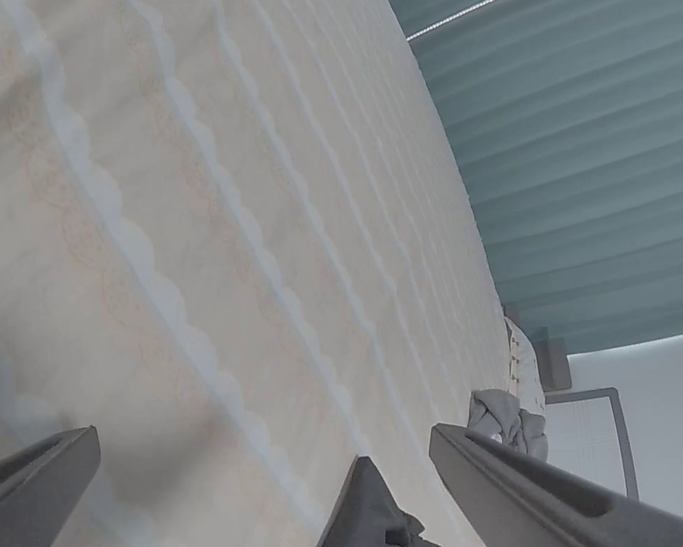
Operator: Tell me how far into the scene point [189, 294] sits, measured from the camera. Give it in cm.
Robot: Maybe 16.0 cm.
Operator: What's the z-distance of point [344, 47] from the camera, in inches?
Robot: It's about 17.9 in away.
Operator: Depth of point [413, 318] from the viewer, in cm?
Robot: It's 43.8 cm away.
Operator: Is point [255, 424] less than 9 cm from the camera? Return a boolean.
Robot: False
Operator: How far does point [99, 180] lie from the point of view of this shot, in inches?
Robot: Somewhere near 5.0 in.
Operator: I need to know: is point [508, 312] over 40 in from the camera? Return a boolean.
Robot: True
